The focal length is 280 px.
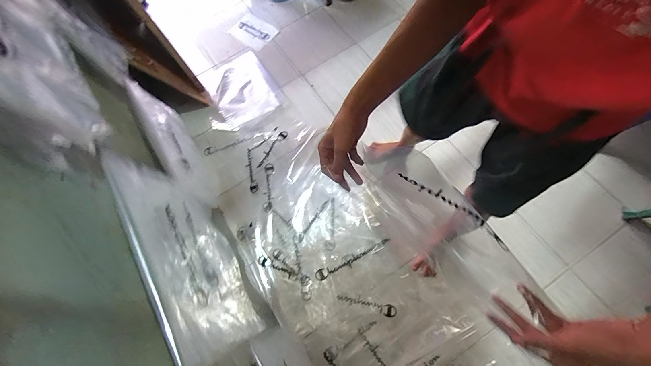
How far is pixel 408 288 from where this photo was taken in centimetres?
118.2

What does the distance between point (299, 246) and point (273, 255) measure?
125 mm

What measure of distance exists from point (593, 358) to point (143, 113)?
4.293 ft

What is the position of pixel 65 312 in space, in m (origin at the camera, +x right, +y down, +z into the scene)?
(-0.368, 0.184, 0.390)

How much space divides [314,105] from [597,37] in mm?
1375

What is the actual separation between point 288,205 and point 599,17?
3.961 ft

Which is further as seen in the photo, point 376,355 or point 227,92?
point 227,92

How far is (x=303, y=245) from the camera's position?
1264mm

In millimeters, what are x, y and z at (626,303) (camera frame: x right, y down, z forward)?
(1205, 482, 1100)

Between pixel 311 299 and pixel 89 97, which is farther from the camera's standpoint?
pixel 311 299

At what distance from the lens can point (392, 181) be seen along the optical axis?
1308mm

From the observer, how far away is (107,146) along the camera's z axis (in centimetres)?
62.3

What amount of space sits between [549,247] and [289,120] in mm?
1398

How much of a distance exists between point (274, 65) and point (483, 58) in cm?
135.0

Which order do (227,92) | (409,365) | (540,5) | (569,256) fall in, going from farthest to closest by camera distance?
(227,92) > (569,256) > (409,365) > (540,5)

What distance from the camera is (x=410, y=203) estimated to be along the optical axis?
1268mm

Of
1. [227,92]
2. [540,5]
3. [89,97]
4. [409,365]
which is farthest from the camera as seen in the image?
[227,92]

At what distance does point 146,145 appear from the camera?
0.976 meters

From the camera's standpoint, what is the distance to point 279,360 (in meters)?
1.083

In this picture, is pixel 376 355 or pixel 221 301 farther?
pixel 376 355

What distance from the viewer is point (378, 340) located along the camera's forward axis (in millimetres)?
1132

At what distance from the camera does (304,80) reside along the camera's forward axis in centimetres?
158.0

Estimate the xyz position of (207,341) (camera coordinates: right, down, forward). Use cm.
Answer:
(-26.7, 36.1, 62.5)
